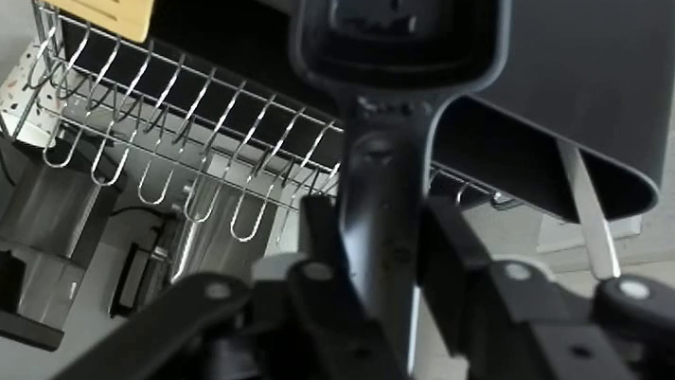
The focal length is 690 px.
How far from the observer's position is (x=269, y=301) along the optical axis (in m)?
0.123

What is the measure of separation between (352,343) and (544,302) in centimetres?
3.8

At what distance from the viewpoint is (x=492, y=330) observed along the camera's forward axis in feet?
0.381

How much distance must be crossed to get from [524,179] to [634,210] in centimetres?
4.4

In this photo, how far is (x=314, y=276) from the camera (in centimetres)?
12.6

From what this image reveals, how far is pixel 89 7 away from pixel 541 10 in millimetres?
162

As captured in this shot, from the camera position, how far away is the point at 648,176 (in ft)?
0.836

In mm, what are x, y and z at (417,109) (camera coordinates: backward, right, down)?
(-149, 17, -17)

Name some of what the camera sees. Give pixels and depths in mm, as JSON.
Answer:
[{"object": "black measuring cup", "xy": [401, 46], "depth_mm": 146}]

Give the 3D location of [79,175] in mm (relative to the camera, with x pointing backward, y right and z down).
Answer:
(-1121, -431, -23)

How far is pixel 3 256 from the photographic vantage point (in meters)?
1.088

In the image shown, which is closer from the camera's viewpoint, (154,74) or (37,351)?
(154,74)

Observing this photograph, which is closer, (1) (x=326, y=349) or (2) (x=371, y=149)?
(1) (x=326, y=349)

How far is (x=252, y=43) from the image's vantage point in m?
0.275

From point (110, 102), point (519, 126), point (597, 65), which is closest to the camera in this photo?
point (597, 65)

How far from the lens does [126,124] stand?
0.679 m

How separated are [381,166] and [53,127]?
2.167 ft

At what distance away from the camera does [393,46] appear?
14.6 centimetres
